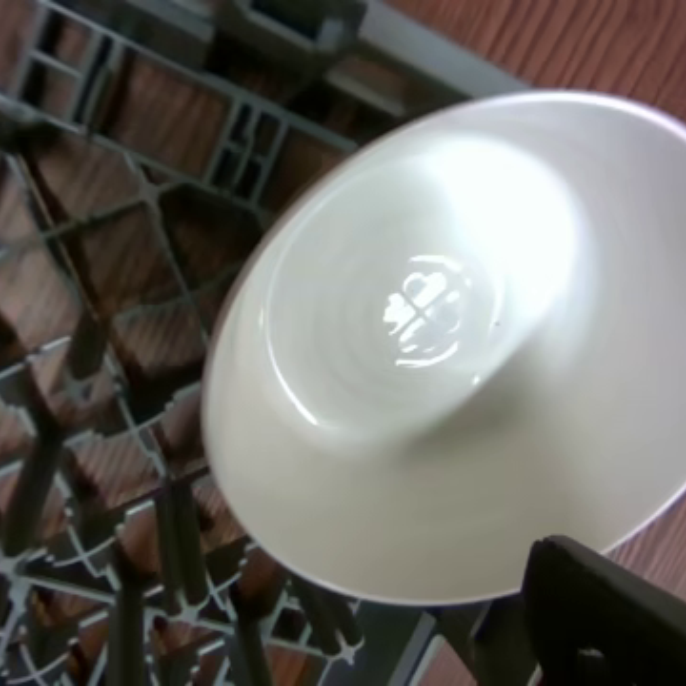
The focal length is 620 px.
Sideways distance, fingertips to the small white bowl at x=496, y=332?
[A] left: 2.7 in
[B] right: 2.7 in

[B] right: 2.7 in

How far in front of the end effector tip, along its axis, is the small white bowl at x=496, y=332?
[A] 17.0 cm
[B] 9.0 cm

[B] 9.0 cm

